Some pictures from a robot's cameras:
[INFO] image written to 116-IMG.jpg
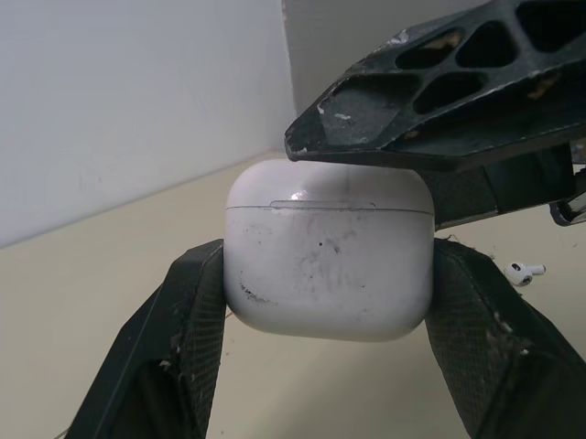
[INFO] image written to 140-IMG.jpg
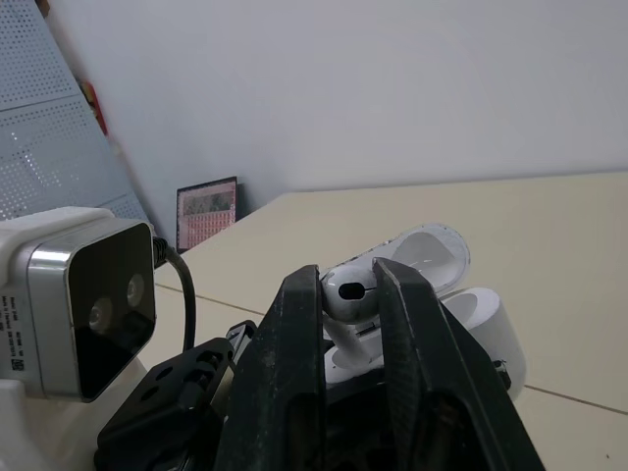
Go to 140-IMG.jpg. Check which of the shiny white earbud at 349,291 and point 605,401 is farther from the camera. Point 605,401.
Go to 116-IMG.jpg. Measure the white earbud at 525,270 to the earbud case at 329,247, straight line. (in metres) Around 0.261 m.
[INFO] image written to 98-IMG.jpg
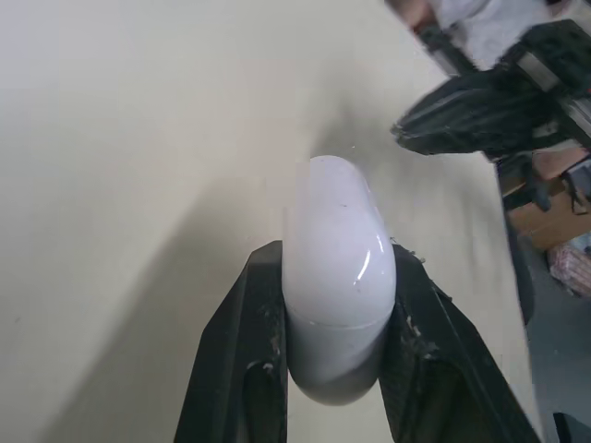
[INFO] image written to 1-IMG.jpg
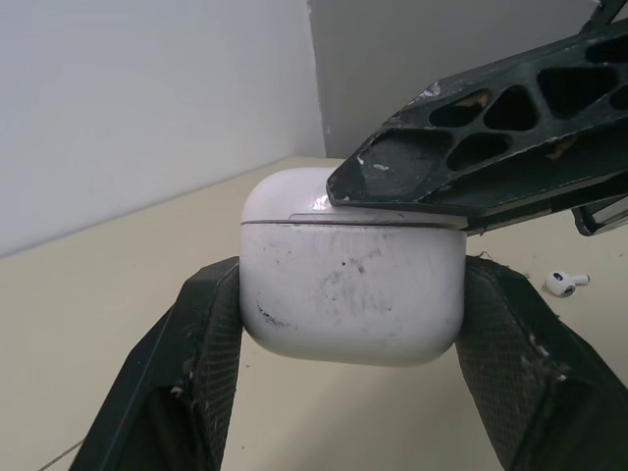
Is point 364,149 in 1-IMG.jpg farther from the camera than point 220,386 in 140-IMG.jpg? No.
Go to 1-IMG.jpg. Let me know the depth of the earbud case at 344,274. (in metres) Around 0.078 m.
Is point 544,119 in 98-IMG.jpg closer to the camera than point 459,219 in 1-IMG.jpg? No.
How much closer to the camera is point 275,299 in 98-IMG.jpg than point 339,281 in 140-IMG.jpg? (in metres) 0.030 m.
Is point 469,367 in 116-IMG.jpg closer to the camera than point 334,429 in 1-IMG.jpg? Yes.
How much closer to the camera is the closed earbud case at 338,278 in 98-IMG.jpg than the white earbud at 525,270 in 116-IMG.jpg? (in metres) 0.217 m.
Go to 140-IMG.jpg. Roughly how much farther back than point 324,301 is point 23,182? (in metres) Around 1.054 m.
